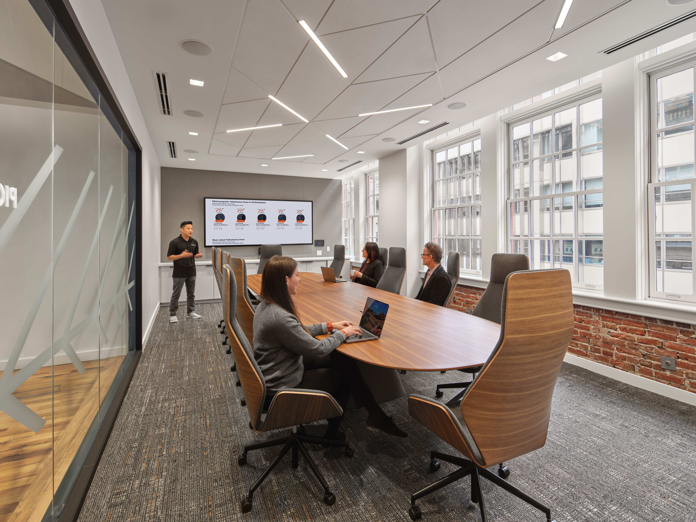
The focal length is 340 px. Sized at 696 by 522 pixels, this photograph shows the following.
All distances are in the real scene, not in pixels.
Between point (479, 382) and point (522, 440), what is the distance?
396mm

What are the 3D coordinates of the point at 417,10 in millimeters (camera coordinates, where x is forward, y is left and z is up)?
(2414, -510, 1815)

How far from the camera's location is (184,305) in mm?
7192

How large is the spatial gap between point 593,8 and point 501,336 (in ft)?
8.67

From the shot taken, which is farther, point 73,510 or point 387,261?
point 387,261

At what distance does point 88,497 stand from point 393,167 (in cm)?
625

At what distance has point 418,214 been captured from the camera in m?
6.60

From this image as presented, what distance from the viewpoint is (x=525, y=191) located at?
460cm

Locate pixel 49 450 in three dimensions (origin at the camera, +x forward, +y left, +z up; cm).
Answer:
(158, 132, -84)

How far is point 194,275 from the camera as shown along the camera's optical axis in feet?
19.8

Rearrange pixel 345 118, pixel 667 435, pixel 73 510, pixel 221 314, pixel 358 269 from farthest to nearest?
pixel 358 269 → pixel 221 314 → pixel 345 118 → pixel 667 435 → pixel 73 510

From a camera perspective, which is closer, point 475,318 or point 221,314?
point 475,318

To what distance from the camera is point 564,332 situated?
54.5 inches

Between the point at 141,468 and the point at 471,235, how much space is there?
5044 mm

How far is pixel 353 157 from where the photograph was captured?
701 cm

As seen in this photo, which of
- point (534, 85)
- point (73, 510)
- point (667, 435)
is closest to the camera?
point (73, 510)

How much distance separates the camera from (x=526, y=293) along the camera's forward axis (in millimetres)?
1264

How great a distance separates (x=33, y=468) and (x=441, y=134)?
570 centimetres

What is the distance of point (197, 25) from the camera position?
261cm

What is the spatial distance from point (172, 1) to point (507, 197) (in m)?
4.39

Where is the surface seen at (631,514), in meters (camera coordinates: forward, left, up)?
(1.66, -1.40, -1.25)

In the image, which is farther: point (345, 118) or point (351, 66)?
point (345, 118)

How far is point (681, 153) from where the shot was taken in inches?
118
